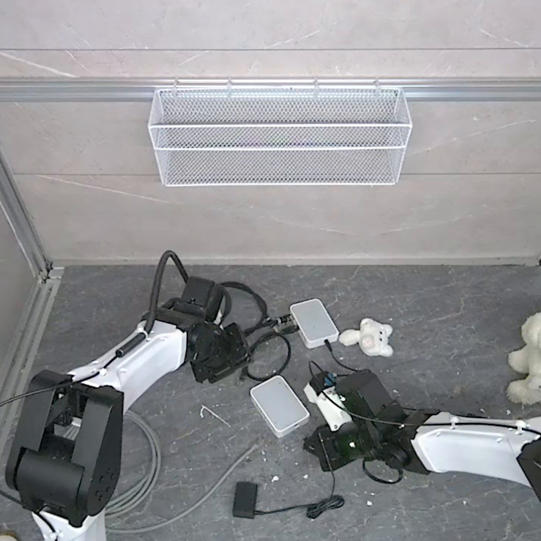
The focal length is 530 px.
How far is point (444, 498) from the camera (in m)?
0.89
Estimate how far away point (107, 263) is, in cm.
123.9
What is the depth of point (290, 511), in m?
0.87
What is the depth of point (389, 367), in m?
1.05
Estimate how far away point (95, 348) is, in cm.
108.9
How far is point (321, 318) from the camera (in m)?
1.11
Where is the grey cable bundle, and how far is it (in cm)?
(157, 463), 91.0 cm
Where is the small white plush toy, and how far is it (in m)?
(371, 337), 1.054 m
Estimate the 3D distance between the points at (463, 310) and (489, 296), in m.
0.08
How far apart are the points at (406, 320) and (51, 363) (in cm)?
73.3
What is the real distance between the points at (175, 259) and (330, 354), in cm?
38.0
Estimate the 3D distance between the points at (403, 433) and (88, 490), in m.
0.39
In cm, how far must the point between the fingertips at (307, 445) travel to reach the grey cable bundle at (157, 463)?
25.9
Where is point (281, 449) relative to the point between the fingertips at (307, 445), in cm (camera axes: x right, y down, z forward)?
-4.6, 1.1, 1.8
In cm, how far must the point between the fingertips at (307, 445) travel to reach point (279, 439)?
5.6
